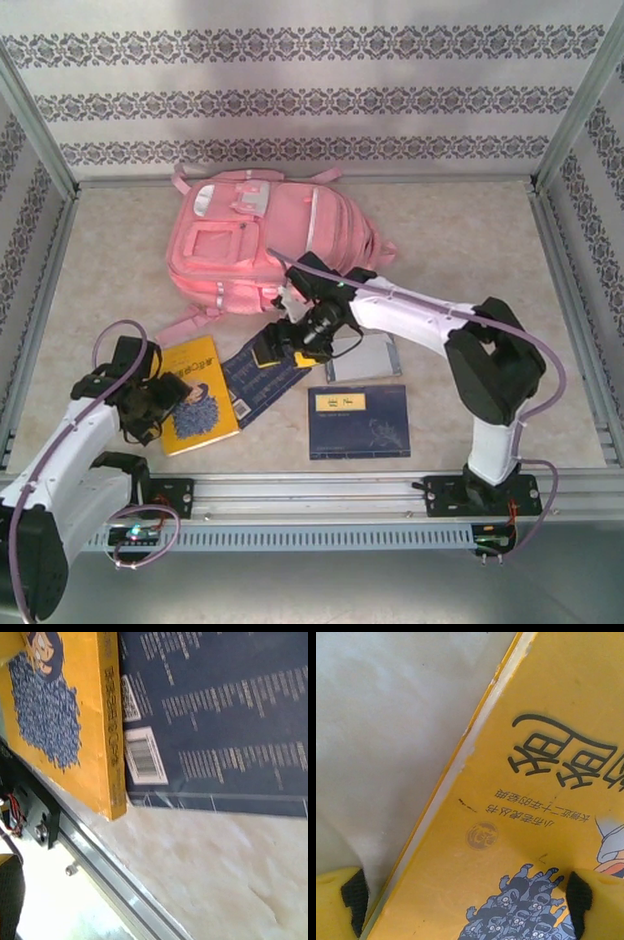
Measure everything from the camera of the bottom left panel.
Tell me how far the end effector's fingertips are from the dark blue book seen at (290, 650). approx. 8.7 cm
